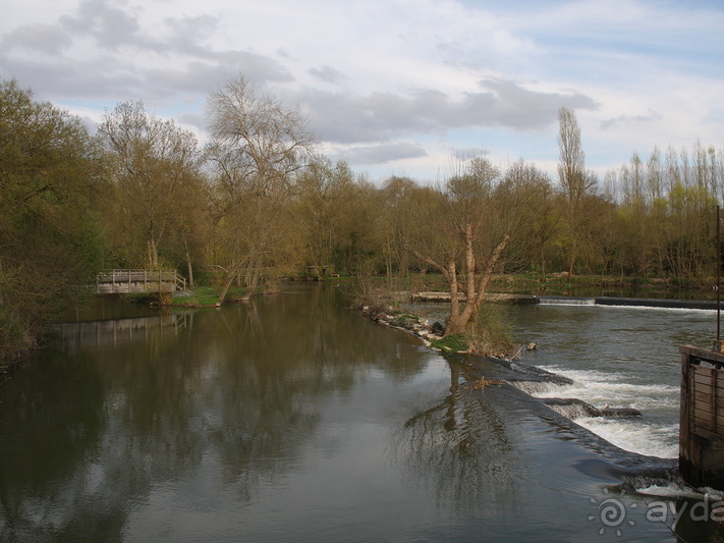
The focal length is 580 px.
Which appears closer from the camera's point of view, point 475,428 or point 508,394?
point 475,428

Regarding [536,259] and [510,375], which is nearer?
[510,375]

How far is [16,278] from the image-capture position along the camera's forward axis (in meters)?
15.6

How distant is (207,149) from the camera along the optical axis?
40.3 metres

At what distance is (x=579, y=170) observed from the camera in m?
52.8

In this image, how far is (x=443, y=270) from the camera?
2044cm

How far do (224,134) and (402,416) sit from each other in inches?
1268

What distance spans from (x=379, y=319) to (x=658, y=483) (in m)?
20.2

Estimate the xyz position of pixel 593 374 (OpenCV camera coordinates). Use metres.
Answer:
(6.35, 2.82, 15.85)

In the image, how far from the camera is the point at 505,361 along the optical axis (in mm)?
17651

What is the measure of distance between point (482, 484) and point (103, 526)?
522 centimetres

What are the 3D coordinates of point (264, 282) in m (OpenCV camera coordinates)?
(-7.58, 0.87, 45.41)

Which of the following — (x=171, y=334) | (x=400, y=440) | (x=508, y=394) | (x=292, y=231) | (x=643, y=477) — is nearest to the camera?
(x=643, y=477)

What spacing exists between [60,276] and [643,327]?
22809 millimetres

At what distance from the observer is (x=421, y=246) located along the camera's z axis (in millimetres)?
22171

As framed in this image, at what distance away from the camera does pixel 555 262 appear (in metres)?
56.4

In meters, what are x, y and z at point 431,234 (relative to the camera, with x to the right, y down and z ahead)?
(2.53, -1.34, 21.20)

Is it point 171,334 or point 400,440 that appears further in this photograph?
point 171,334

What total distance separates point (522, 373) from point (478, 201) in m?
6.67

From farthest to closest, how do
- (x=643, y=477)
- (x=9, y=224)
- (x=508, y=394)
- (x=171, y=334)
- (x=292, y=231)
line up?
(x=292, y=231) > (x=171, y=334) > (x=9, y=224) > (x=508, y=394) > (x=643, y=477)

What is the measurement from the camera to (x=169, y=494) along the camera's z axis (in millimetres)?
8317

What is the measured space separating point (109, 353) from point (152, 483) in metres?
12.2

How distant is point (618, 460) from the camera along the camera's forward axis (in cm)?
936
